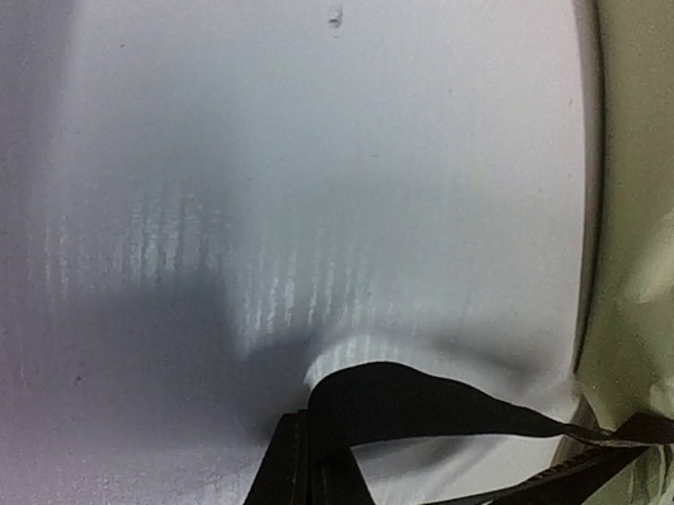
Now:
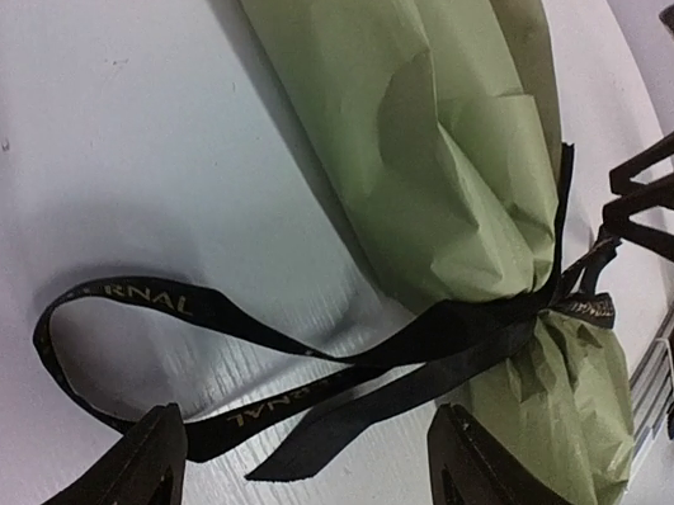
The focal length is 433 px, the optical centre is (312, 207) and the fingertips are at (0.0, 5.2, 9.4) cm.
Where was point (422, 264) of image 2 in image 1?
[647, 380]
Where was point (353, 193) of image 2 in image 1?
[627, 293]
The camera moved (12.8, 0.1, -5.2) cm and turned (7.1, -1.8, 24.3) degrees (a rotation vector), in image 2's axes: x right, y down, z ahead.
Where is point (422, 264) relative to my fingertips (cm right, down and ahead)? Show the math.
Match in image 1: (647, 380)
Lens distortion: too large to triangulate
Depth ~ 18.3 cm
Right of the camera = (x - centre x) * depth / focal length = (422 - 312) * 18.3 / 433 = 4.6 cm
Down from the camera = (y - centre y) * depth / focal length = (264 - 207) * 18.3 / 433 = 2.4 cm
From the fingertips = (right, down, depth) - fingertips = (4.6, 2.4, 18.3) - (0.0, 5.2, 9.4) = (4.6, -2.8, 8.9) cm
Between the fingers? no
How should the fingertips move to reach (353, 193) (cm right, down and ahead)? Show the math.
Match in image 1: (627, 293)
Lens distortion: too large to triangulate
Depth ~ 19.3 cm
Right of the camera = (x - centre x) * depth / focal length = (353 - 312) * 19.3 / 433 = 1.8 cm
Down from the camera = (y - centre y) * depth / focal length = (193 - 207) * 19.3 / 433 = -0.6 cm
From the fingertips = (right, down, depth) - fingertips = (1.8, -0.6, 19.3) - (0.0, 5.2, 9.4) = (1.8, -5.8, 9.9) cm
Between the fingers? no
